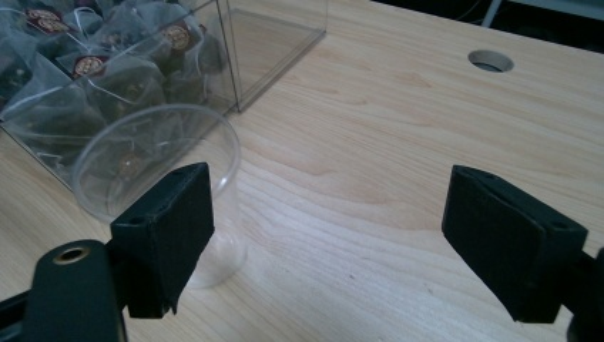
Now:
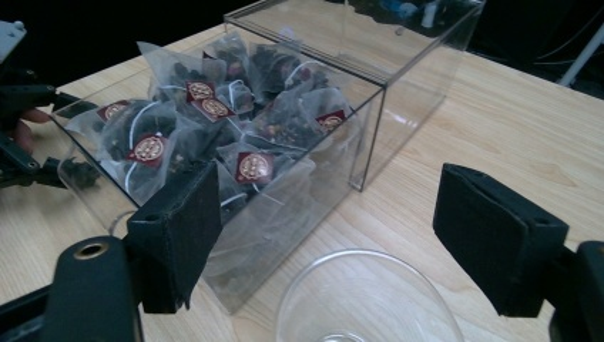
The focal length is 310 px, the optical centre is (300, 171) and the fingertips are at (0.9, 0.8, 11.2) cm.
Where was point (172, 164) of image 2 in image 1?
[13, 78]
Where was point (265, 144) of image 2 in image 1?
[106, 52]
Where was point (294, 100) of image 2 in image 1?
[128, 10]
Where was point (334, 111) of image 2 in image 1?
[174, 21]
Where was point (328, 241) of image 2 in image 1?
[208, 156]
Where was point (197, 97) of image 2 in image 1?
[34, 18]
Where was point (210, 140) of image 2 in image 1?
[50, 54]
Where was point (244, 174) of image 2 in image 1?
[79, 72]
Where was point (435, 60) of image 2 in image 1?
out of view
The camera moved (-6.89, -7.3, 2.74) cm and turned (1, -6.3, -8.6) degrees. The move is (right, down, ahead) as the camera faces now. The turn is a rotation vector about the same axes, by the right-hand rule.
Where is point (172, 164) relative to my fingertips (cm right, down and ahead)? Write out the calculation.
In image 1: (13, 78)
Lens distortion: small
Without the rotation = (13, 78) rotated by (-1, 6.3, 8.6) degrees = (87, 56)
Disparity in y = 56 - 164 = -108 px
Pixels from centre = 56 - 171 = -115 px
Depth = (focal length * move down - pixels from centre * move ahead) / disparity = (310 * (-7.3) - (-115) * 2.74) / (-108) = (-2263 - (-315.1)) / (-108) = -1947.9 / (-108) = 18.0 cm
Right of the camera = (x - centre x) * depth / focal length = (172 - 300) * 18.0 / 310 = -7.4 cm
Down from the camera = (y - centre y) * depth / focal length = (164 - 171) * 18.0 / 310 = -0.4 cm
Offset = (right, down, depth) - fingertips = (-7.4, -0.4, 18.0) - (0.9, 0.8, 11.2) = (-8.3, -1.2, 6.8) cm
Between the fingers? no
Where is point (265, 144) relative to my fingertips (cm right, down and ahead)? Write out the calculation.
In image 1: (106, 52)
Lens distortion: small
Without the rotation = (106, 52) rotated by (-1, 6.3, 8.6) degrees = (169, 41)
Disparity in y = 41 - 144 = -103 px
Pixels from centre = 41 - 171 = -130 px
Depth = (focal length * move down - pixels from centre * move ahead) / disparity = (310 * (-7.3) - (-130) * 2.74) / (-103) = (-2263 - (-356.2)) / (-103) = -1906.8 / (-103) = 18.5 cm
Right of the camera = (x - centre x) * depth / focal length = (265 - 300) * 18.5 / 310 = -2.1 cm
Down from the camera = (y - centre y) * depth / focal length = (144 - 171) * 18.5 / 310 = -1.6 cm
Offset = (right, down, depth) - fingertips = (-2.1, -1.6, 18.5) - (0.9, 0.8, 11.2) = (-3.0, -2.4, 7.3) cm
Between the fingers? no
